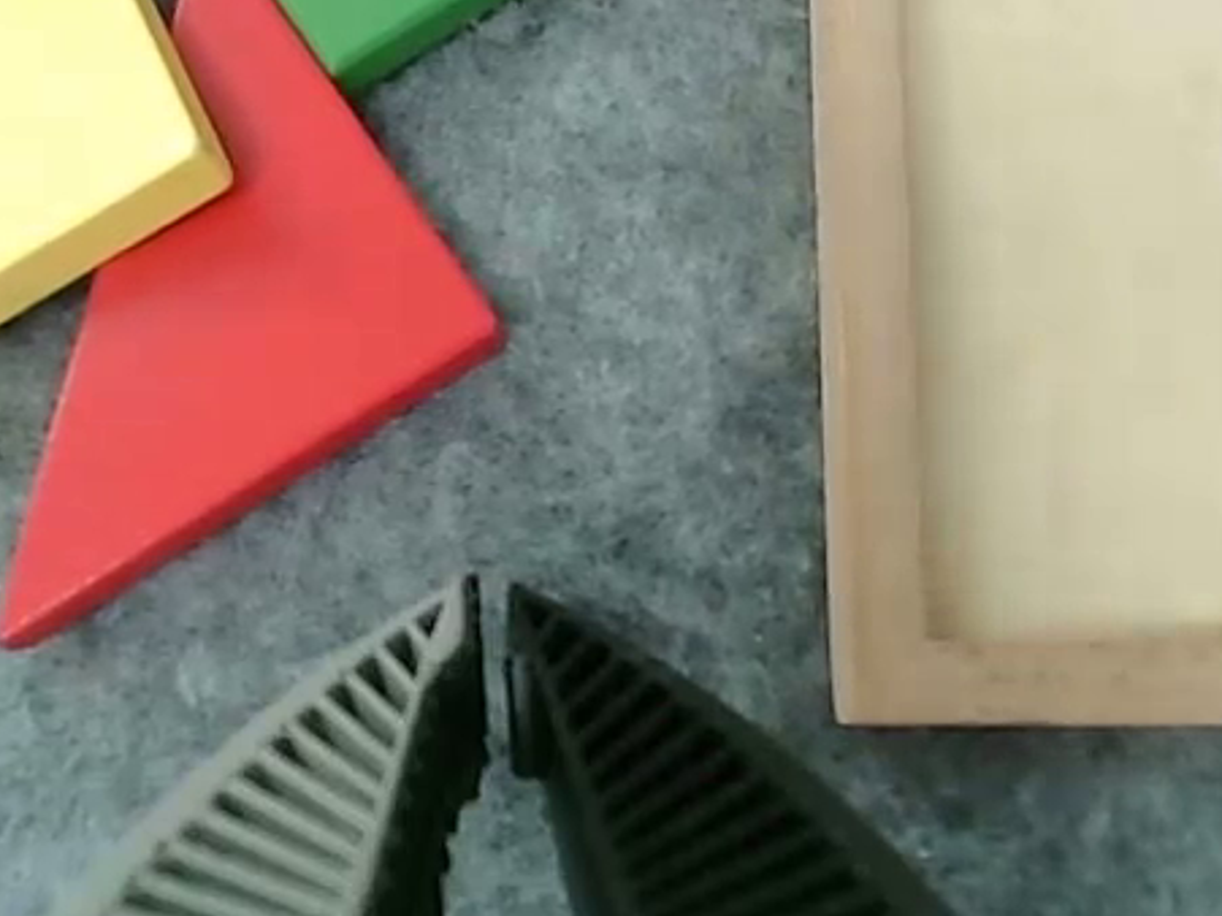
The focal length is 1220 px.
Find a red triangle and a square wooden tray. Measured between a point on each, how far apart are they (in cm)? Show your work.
Red triangle: at (296, 313), depth ≈ 14.7 cm
Square wooden tray: at (1144, 69), depth ≈ 16.8 cm
Gap across the image ≈ 11.7 cm
Depth gap = 16.8 − 14.7 = 2.1 cm
Straight-line distance = √(gap across the image² + depth gap²) = √(11.7² + 2.1²) = 11.9 cm
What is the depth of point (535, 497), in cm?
15.2
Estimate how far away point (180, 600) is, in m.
0.147
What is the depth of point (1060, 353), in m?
0.159
